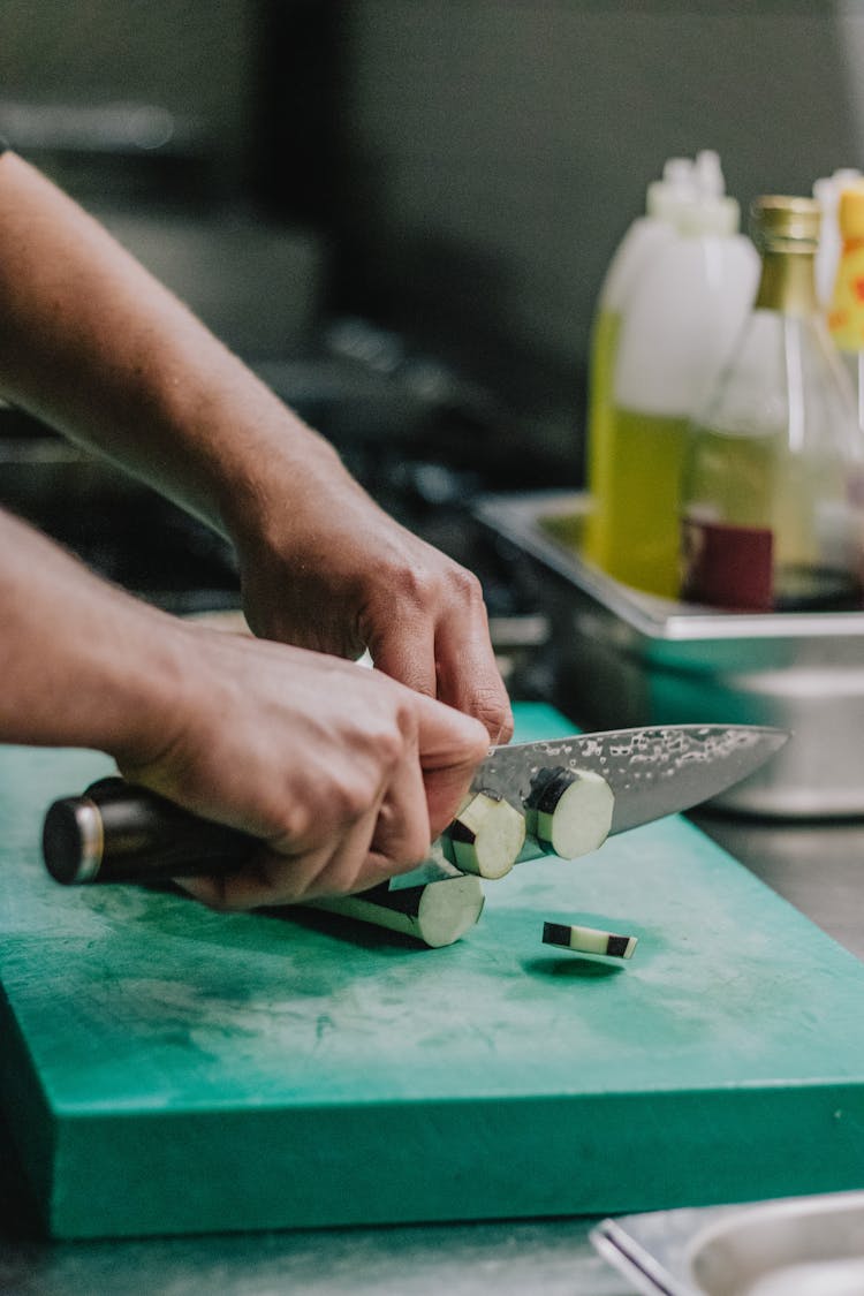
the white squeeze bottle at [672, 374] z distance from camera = 5.0 feet
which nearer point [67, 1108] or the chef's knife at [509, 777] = Point [67, 1108]
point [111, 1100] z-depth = 3.3 feet
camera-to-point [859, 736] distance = 4.5 feet
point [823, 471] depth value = 4.6 feet
